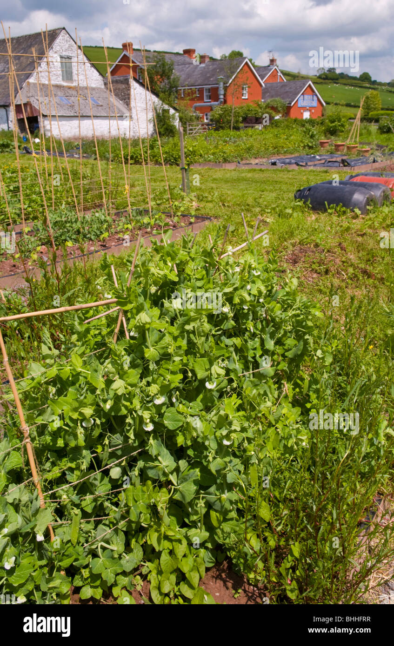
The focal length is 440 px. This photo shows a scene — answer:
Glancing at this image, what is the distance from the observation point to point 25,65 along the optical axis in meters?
27.2

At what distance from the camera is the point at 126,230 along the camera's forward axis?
6852 mm

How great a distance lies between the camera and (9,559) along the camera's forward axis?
1.49 m

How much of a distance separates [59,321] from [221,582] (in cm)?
209

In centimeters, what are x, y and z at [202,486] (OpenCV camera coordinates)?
(3, 74, 199)

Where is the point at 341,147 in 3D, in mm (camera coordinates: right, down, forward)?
(6599, -8036, 20016)

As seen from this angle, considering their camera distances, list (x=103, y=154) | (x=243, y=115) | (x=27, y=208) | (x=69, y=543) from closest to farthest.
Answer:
1. (x=69, y=543)
2. (x=27, y=208)
3. (x=103, y=154)
4. (x=243, y=115)

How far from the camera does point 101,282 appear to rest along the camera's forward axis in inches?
91.6

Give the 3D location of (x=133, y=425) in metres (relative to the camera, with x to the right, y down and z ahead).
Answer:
(-0.26, 0.43, 1.81)

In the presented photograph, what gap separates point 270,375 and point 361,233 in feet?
14.3

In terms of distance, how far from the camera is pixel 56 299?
327 cm

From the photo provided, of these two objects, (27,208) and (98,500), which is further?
(27,208)

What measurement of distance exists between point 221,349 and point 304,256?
3.44m

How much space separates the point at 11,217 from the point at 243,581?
636 centimetres

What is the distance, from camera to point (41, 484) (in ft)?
5.83

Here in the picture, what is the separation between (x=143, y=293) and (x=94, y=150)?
60.7ft

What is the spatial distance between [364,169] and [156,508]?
15.5 m

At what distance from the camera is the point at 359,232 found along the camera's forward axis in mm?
5941

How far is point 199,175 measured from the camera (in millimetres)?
13727

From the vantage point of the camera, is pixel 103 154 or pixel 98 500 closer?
pixel 98 500

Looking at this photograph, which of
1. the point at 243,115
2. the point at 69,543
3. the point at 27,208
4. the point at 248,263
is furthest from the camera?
the point at 243,115

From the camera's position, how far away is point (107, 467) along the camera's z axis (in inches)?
70.4

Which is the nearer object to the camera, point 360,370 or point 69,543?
point 69,543
